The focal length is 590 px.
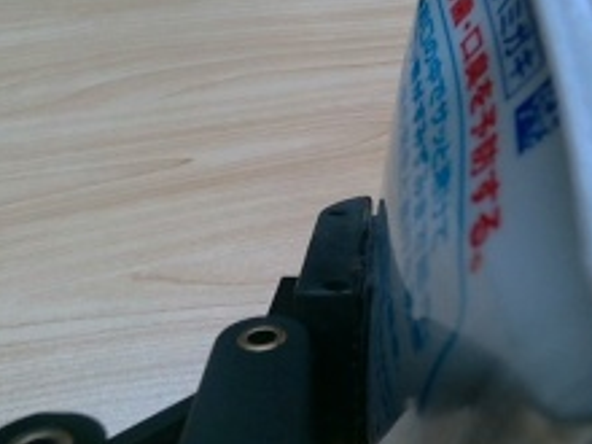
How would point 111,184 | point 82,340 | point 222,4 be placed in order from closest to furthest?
point 82,340 < point 111,184 < point 222,4

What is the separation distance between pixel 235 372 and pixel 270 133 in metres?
0.214

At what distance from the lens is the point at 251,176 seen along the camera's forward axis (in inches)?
10.17

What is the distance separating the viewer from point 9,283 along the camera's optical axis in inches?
9.04

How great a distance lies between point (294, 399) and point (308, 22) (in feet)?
0.980

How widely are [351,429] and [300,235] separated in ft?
0.502

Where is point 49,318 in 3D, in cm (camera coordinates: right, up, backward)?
(-8.5, -3.4, -21.9)

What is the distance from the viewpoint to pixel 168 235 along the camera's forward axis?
0.240 meters

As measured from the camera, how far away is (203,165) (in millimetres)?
264

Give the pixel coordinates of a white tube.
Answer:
(515, 184)

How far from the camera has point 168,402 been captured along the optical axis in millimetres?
196

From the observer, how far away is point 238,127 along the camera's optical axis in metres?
0.278

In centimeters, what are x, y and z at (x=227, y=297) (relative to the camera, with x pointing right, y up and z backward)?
(-2.4, -2.7, -21.9)

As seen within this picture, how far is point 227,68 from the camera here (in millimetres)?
307

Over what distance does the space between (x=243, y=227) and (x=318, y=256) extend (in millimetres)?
149

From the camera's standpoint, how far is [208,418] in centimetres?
6.3

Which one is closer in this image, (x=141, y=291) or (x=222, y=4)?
(x=141, y=291)

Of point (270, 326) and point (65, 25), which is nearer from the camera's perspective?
point (270, 326)
